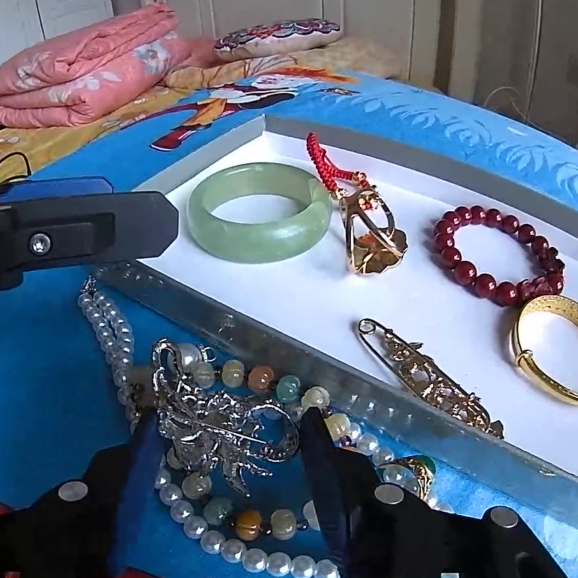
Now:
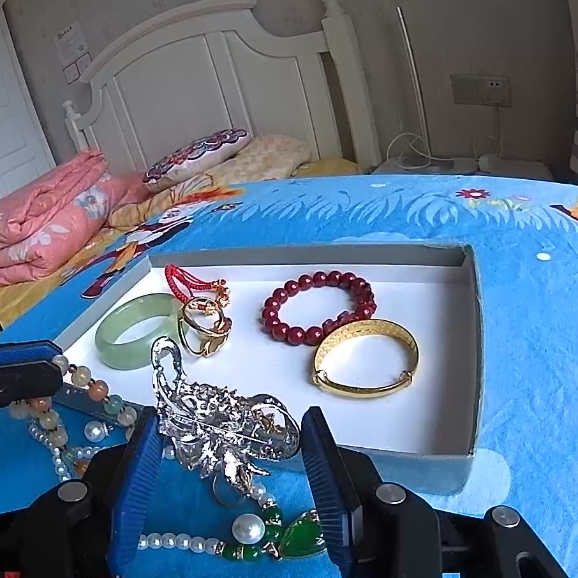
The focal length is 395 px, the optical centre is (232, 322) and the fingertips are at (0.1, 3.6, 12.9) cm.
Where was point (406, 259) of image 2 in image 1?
out of view
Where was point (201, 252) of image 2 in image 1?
[340, 129]
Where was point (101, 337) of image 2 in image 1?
[199, 203]
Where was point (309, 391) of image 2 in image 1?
[502, 370]
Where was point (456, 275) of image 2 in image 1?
out of view
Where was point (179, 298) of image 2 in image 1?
[324, 181]
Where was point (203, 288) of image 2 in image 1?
[340, 176]
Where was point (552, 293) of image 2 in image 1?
out of view
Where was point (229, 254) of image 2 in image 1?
[378, 143]
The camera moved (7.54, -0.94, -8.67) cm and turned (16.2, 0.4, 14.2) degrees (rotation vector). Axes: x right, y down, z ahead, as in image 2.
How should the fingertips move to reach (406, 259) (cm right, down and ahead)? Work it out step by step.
Match in image 1: out of view, so can't triangulate
Depth by eye ≈ 26.1 cm
Right of the camera ≈ 12.5 cm
Down from the camera ≈ -4.5 cm
From the fingertips = (right, down, depth) − fingertips = (12.5, -4.5, 26.1) − (0.1, 3.6, 12.9) = (12.4, -8.1, 13.2) cm
If I closed now, would that point be between the fingertips? no
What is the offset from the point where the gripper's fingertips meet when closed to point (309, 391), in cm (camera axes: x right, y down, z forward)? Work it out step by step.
Match in image 1: (502, 370)
Lens distortion: too large to triangulate
Depth by eye ≈ 21.5 cm
Right of the camera = (x − centre x) × depth ÷ focal length = (309 − 232) × 21.5 ÷ 395 = 4.2 cm
Down from the camera = (y − centre y) × depth ÷ focal length = (391 − 322) × 21.5 ÷ 395 = 3.8 cm
From the fingertips = (right, down, depth) − fingertips = (4.2, 3.8, 21.5) − (0.1, 3.6, 12.9) = (4.1, 0.2, 8.6) cm
If I closed now, would that point be between the fingertips? no
